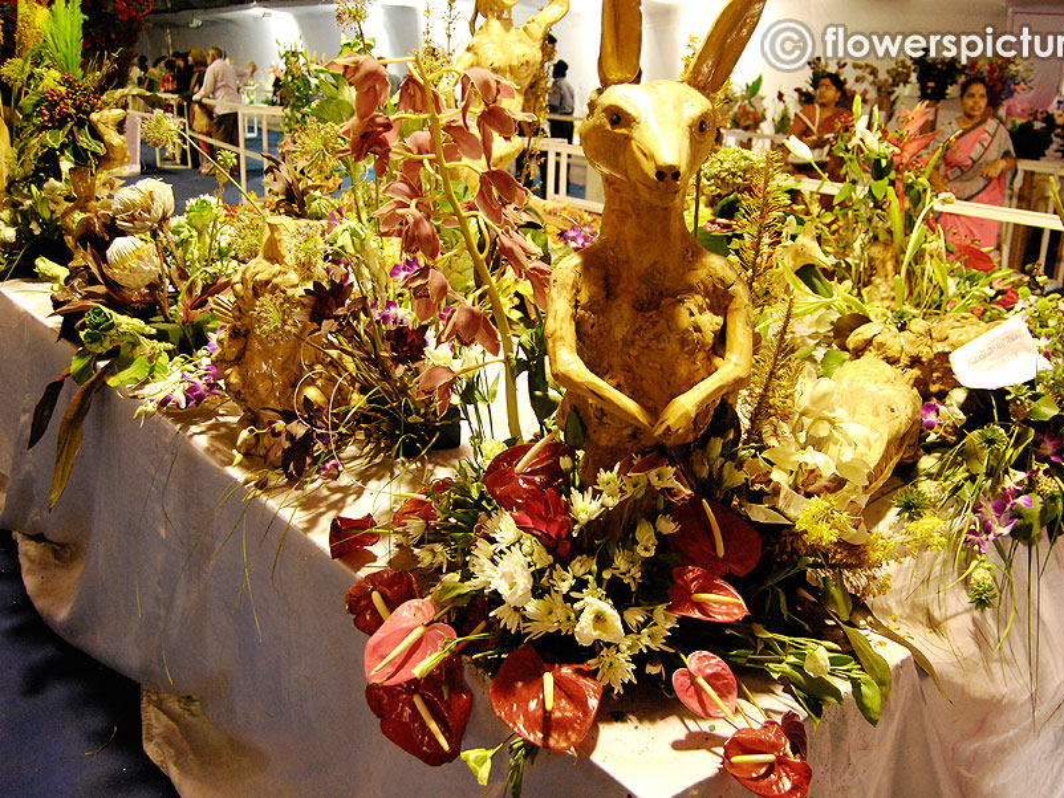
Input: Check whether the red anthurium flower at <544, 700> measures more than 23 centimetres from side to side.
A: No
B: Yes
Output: A
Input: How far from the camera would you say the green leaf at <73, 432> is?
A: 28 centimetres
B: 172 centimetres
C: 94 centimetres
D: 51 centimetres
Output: B
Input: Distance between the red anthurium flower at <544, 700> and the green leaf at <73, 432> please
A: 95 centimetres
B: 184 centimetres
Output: A
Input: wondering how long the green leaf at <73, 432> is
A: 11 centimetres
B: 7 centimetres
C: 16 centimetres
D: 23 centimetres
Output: D
